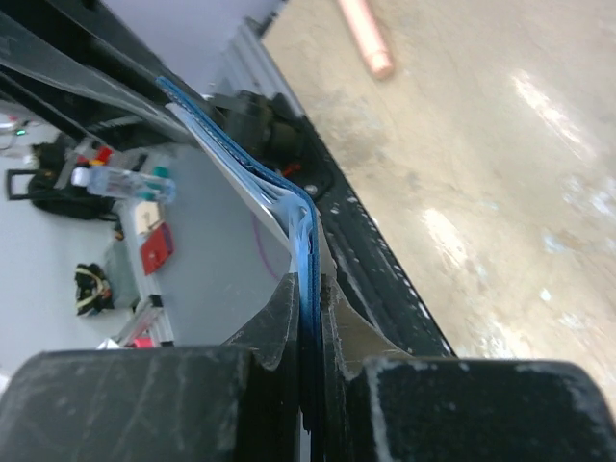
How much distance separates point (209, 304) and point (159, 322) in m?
0.186

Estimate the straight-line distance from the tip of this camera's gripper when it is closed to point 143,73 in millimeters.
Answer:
135

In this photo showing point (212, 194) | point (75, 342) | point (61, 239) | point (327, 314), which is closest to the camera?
point (327, 314)

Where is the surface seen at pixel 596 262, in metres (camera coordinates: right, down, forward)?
(0.243, 0.022, 0.324)

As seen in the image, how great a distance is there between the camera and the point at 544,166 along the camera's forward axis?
1.166 feet

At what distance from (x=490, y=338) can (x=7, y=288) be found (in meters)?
2.674

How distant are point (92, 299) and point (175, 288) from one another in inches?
76.63

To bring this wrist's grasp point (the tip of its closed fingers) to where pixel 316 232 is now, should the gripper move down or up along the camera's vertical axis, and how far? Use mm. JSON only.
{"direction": "up", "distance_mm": 19}

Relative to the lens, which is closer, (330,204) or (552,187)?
(552,187)

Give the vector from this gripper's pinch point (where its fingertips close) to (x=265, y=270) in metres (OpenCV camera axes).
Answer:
(-0.078, 0.036, 0.448)

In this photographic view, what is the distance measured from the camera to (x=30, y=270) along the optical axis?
2299 millimetres

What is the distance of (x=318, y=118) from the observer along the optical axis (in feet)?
1.818

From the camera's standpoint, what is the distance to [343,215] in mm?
507

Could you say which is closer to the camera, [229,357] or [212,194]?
[229,357]

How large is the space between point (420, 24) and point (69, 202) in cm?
281.5

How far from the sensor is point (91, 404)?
0.101ft

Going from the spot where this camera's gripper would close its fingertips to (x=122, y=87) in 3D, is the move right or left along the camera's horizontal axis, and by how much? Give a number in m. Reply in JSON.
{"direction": "left", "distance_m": 0.092}

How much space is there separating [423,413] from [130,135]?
0.237 m

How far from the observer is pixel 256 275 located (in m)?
0.609

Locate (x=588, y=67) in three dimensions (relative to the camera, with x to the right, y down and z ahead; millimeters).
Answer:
(246, -152, 337)

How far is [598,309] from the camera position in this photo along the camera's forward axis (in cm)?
32.1

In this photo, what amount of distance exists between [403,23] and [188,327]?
2.061 ft

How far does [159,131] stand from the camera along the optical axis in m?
0.203

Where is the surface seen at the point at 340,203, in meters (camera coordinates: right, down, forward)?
(0.033, -0.045, 0.512)

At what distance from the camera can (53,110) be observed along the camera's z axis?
0.665ft

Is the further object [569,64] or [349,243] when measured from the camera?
[349,243]

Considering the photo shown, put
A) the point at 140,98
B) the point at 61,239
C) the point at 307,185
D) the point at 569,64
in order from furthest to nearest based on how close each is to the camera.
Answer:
the point at 61,239 → the point at 307,185 → the point at 569,64 → the point at 140,98
